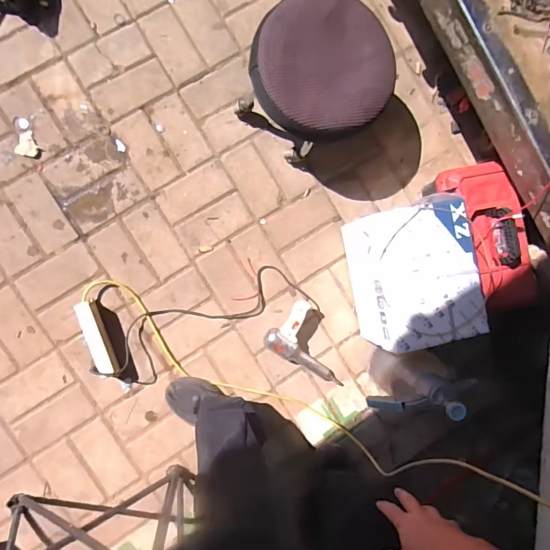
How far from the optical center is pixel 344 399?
3.603 feet

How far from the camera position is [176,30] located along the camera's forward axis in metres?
1.021

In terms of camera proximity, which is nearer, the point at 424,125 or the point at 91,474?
the point at 91,474

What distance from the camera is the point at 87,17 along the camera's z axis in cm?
98.9

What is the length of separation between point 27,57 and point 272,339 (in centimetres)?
89.7

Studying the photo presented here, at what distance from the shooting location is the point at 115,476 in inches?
39.96

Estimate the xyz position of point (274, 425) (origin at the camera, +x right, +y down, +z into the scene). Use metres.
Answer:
(-0.003, 0.410, 1.102)

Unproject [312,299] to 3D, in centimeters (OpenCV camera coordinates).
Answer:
(10.0, 6.5, 108.1)

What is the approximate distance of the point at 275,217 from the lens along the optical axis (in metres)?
1.062

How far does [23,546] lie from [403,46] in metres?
1.593

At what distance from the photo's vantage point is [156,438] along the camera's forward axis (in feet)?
3.389

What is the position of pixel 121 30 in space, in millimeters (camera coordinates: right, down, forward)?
(-381, -608, 1005)

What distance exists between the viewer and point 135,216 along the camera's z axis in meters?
1.014

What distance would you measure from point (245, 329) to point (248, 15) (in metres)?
0.804

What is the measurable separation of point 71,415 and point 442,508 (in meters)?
1.052

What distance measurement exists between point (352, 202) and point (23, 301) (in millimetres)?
859

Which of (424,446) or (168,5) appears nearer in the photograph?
(168,5)

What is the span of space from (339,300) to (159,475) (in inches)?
25.48

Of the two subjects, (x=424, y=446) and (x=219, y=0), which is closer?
(x=219, y=0)

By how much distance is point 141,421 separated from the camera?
102.7 centimetres

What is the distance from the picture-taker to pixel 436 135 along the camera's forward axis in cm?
111.5
